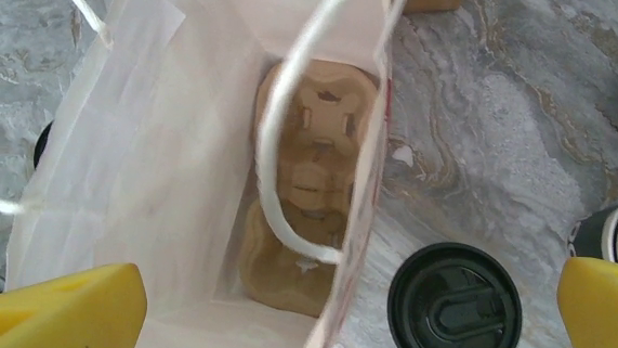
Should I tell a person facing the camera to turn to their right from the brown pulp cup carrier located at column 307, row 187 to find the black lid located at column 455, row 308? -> No.
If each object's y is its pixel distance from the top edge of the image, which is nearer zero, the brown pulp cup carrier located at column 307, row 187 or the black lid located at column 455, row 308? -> The brown pulp cup carrier.
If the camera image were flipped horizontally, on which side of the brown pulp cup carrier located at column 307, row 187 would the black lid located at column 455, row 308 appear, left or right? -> Left.
